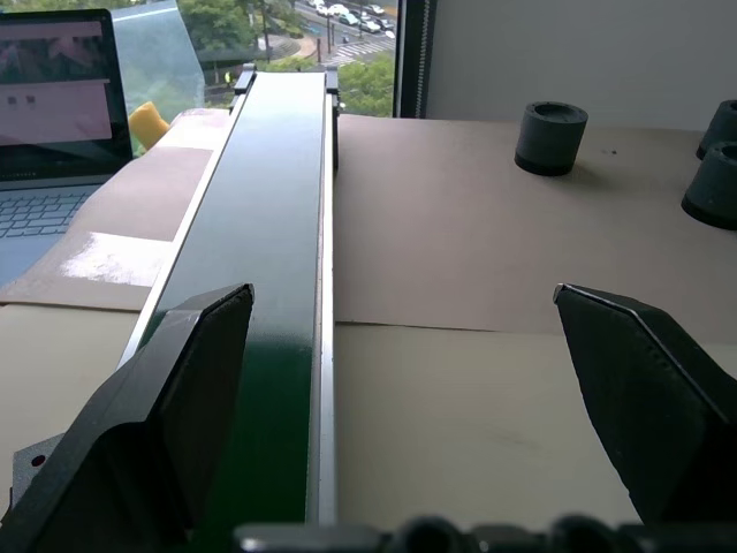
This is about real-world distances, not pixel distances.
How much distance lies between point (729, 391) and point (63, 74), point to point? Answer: The distance is about 538 millimetres.
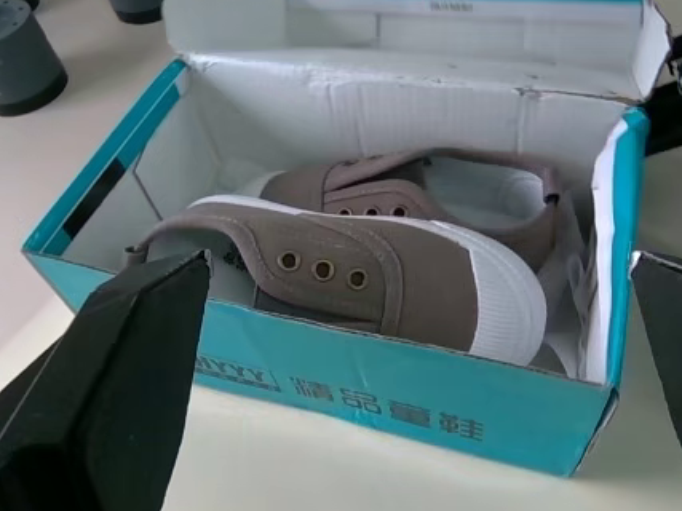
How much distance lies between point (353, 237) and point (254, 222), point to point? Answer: The distance is about 37 millimetres.
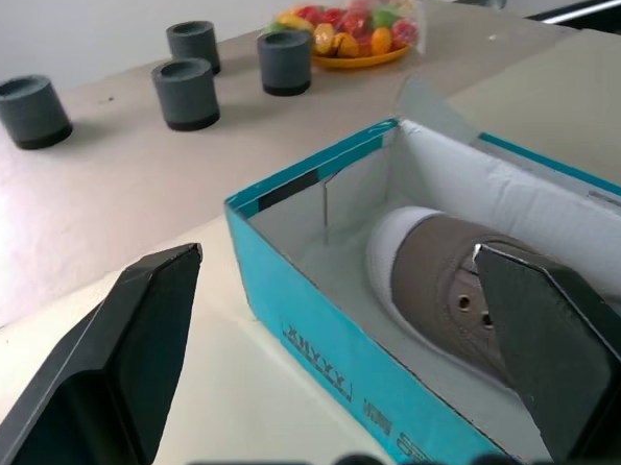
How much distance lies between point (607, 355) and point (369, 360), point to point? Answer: The distance is about 100 millimetres.
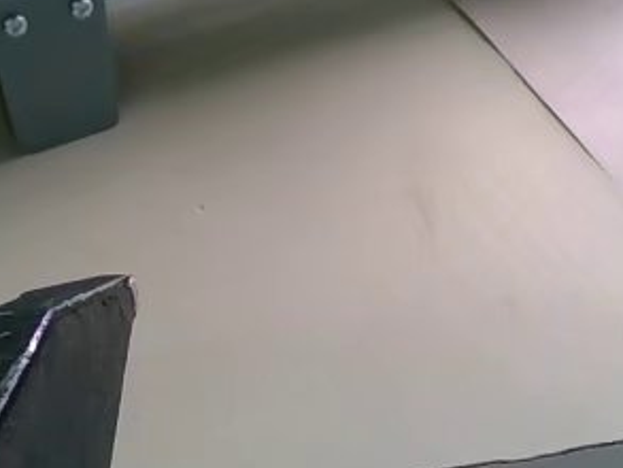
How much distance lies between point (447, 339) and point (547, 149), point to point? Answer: The distance is about 112 millimetres.
